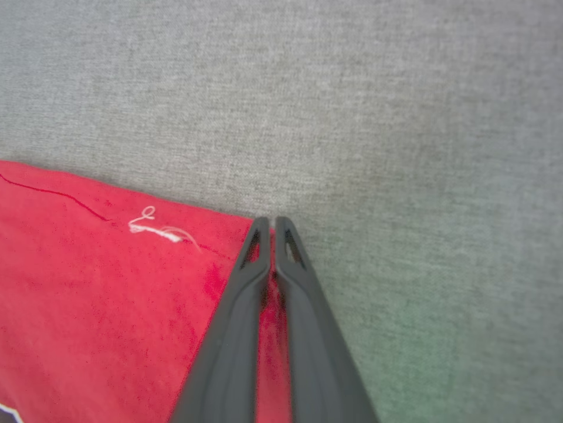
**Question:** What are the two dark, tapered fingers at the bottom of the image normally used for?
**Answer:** Grasping and holding objects

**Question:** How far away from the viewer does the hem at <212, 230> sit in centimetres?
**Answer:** 11.3 cm.

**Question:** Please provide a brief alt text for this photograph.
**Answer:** A dark gripper is positioned at the edge of a piece of fabric with a loose thread on it, lying on a plain surface.

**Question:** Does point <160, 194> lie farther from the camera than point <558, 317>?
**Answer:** Yes.

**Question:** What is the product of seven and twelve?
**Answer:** The product of seven and twelve is eighty-four.

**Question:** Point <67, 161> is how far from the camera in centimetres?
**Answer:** 14.0 cm.

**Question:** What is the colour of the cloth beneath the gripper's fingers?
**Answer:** Bright red

